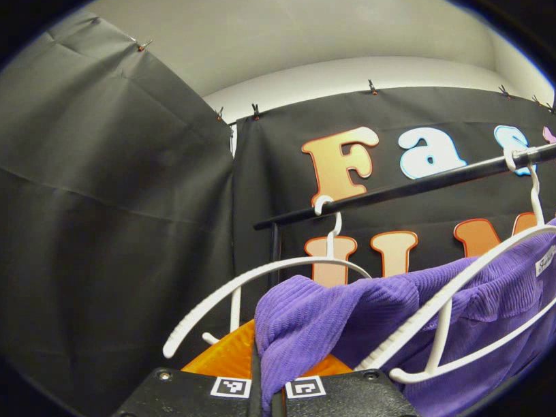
- farther object (the dark rail seen at 420,184 | the spot at 113,329): the spot at 113,329
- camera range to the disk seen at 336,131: can't see any disk
